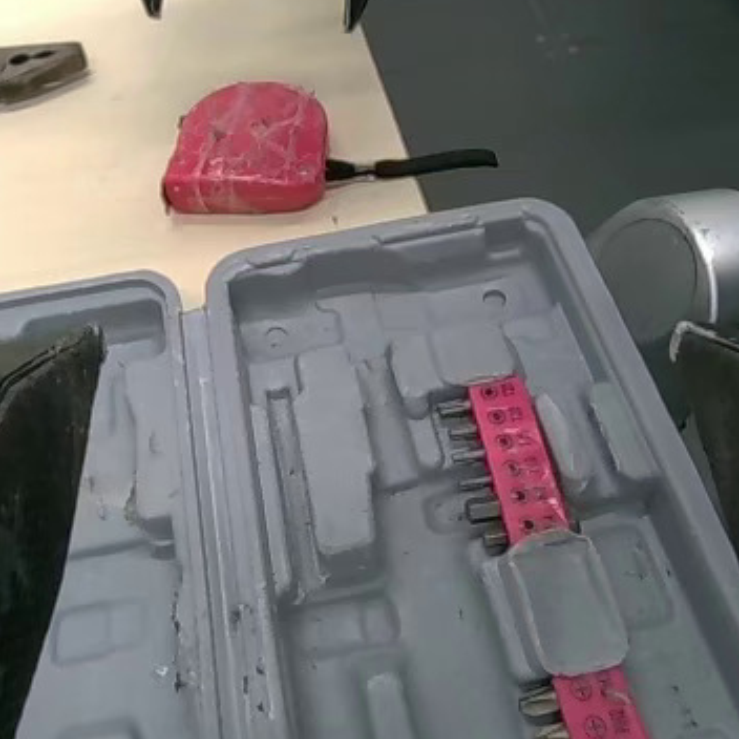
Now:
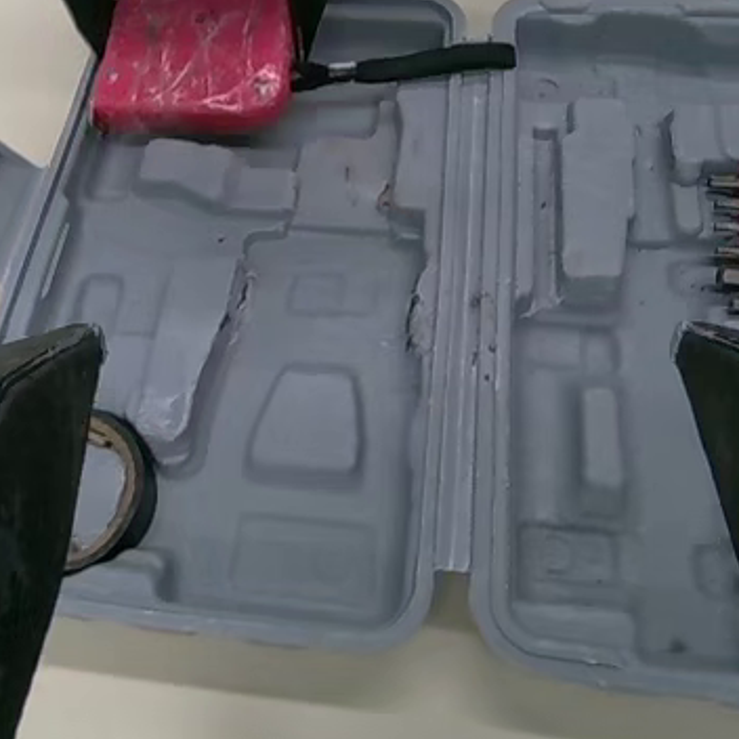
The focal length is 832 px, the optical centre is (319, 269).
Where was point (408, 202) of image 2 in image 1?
[152, 511]
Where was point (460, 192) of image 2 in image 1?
[204, 486]
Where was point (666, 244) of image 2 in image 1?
[416, 482]
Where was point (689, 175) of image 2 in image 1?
[419, 409]
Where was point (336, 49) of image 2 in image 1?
hidden
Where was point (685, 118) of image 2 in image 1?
[403, 350]
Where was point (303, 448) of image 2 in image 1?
out of view
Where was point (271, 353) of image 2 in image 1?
[39, 727]
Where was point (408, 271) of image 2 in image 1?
[169, 584]
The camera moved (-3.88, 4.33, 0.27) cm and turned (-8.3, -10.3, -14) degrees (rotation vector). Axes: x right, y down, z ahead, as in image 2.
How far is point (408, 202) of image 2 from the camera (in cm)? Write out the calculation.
Same point in image 1: (152, 511)
Lens distortion: small
With the camera's turn undone = (152, 511) rotated by (8.3, 10.3, 14) degrees = (269, 354)
Parallax in y = 354 - 202 = 152 px
Pixels from centre = 354 - 269 = 85 px
Depth = (focal length * move down - pixels from centre * move ahead) / parallax = (832 * 4.33 - 85 * 0.27) / 152 = (3602.56 - 22.95) / 152 = 3579.61 / 152 = 23.6 cm
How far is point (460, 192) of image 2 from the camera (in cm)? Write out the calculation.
Same point in image 1: (204, 486)
Lens distortion: small
With the camera's turn undone = (204, 486) rotated by (8.3, 10.3, 14) degrees = (321, 345)
Parallax in y = 345 - 192 = 153 px
Pixels from centre = 345 - 269 = 76 px
Depth = (focal length * move down - pixels from centre * move ahead) / parallax = (832 * 4.33 - 76 * 0.27) / 153 = (3602.56 - 20.52) / 153 = 3582.04 / 153 = 23.4 cm
